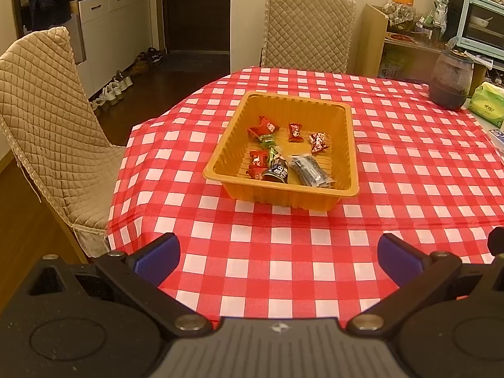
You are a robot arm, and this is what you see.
- I want a half-size crop that excludes the green packet at pixel (491,102). Which half do I discard, right or left?
- right
- With pixel x increasing to the right, is the image centre's x minus the green packet at pixel (491,102)'s x-coordinate negative or positive?
- negative
